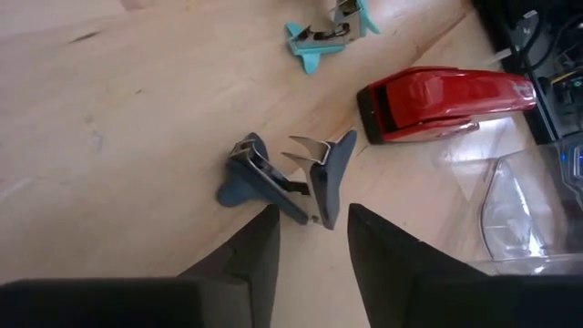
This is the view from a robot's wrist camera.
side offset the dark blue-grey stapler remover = left 0.8in
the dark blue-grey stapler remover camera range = 4.9in
